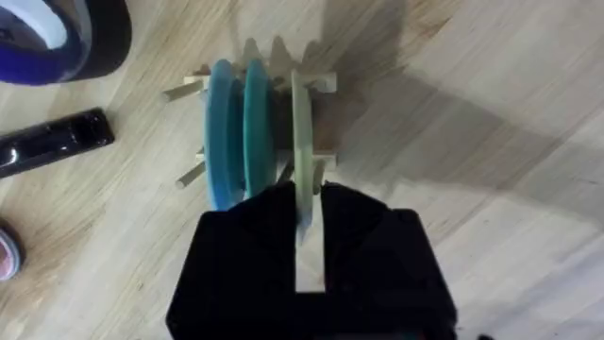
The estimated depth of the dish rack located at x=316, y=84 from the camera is 0.272 m.
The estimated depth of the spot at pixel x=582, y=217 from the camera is 0.298 m.
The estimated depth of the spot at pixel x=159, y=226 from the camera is 0.358 m.
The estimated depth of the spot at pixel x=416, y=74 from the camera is 0.277 m.
